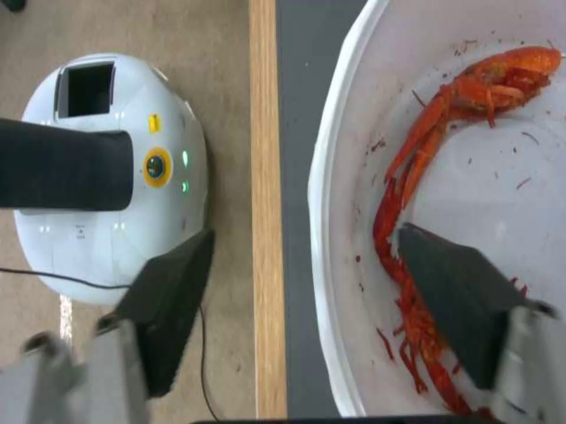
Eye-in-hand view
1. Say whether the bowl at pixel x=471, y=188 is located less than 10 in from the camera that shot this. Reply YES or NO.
YES.
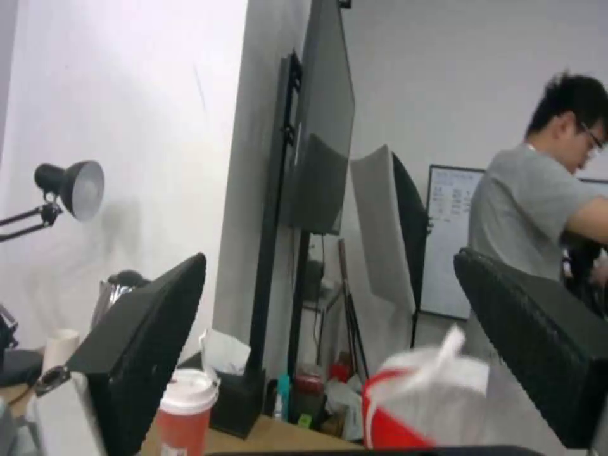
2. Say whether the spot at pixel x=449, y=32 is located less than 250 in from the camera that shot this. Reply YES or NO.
YES.
